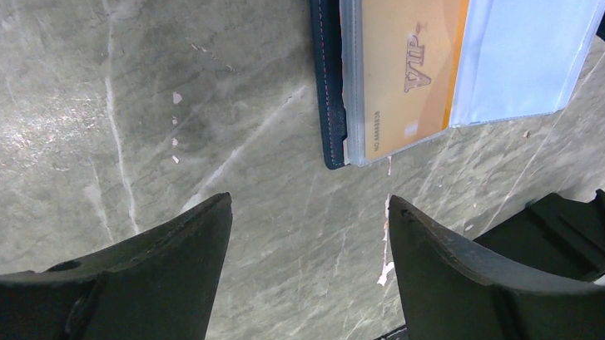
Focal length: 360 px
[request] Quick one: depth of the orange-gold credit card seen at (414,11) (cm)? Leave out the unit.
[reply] 14.7
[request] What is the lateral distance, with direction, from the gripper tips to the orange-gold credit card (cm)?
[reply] right 4.3
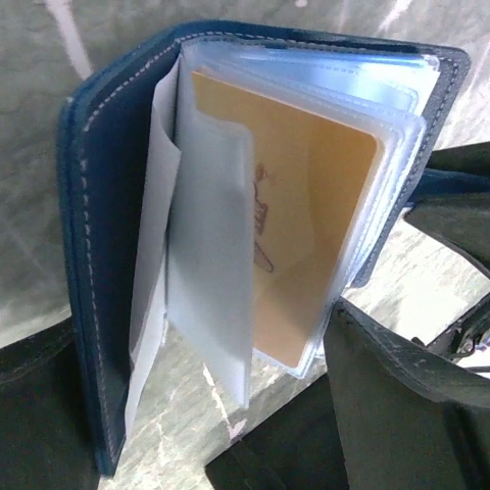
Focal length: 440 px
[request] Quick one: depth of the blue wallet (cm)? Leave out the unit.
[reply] 8.7
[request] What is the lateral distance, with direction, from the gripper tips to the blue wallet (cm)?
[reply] left 2.1
